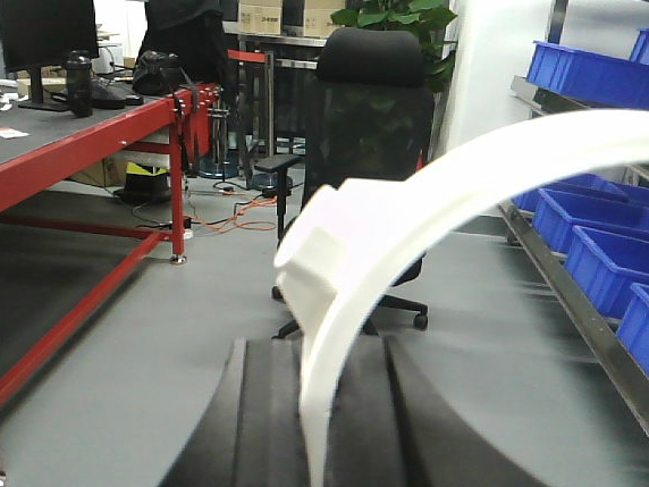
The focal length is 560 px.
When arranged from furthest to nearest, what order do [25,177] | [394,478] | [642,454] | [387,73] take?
[387,73] > [642,454] > [25,177] > [394,478]

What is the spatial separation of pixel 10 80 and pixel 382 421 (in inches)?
102.05

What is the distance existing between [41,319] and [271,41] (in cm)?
212.8

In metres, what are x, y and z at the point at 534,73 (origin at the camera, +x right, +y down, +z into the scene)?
(0.856, -0.695, 2.296)

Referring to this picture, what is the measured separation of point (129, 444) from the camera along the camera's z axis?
5.150 feet

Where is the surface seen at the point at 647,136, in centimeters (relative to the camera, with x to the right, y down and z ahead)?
(4.6, -1.5, 8.2)

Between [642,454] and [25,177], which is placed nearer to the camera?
[25,177]

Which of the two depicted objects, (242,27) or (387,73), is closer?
(387,73)

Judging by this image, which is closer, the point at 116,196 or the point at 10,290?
the point at 10,290

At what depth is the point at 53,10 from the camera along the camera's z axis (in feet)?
6.063

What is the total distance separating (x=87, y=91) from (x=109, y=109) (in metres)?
0.189

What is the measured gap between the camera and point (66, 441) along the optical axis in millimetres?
1569

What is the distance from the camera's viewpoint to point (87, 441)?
157.4cm

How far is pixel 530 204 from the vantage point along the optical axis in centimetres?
246.2

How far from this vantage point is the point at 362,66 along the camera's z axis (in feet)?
6.687

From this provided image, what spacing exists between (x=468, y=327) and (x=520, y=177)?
222.5 centimetres

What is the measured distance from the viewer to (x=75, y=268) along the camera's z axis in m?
2.478

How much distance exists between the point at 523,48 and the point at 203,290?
1.861 meters

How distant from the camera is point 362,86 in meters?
2.069

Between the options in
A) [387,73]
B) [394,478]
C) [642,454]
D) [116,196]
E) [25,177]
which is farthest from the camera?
[116,196]

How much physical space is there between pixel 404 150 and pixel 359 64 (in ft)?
1.171

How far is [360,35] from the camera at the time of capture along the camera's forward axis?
202.2 centimetres

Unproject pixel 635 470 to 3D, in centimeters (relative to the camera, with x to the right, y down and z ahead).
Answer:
(86.7, 63.3, 161.1)
